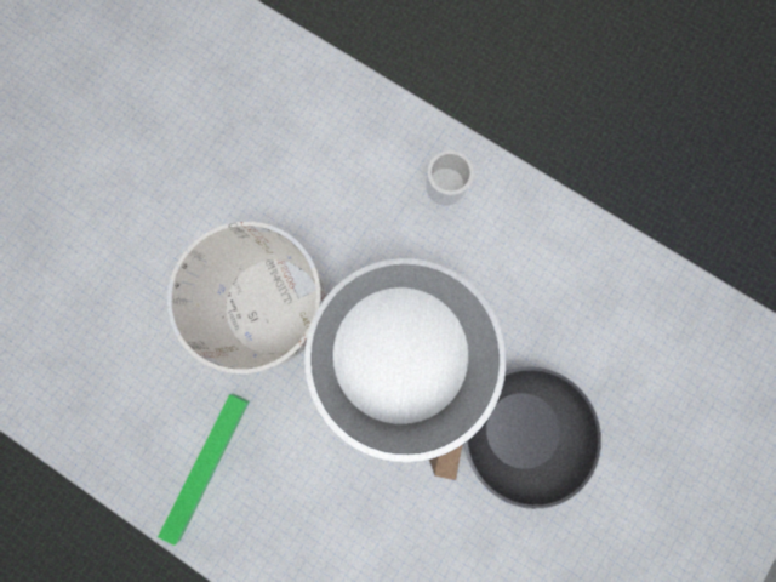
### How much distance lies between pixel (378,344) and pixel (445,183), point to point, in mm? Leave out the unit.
182

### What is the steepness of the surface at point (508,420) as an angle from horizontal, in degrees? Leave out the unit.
0

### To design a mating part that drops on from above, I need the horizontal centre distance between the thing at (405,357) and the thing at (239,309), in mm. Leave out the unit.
139

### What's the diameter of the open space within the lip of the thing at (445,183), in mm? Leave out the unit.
38

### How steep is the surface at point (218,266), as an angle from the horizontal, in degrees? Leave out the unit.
82

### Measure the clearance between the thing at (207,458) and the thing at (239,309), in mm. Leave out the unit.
40

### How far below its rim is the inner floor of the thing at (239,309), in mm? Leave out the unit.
94

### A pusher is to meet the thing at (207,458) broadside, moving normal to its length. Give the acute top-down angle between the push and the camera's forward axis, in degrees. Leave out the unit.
65

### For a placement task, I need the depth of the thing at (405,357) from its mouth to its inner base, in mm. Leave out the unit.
120

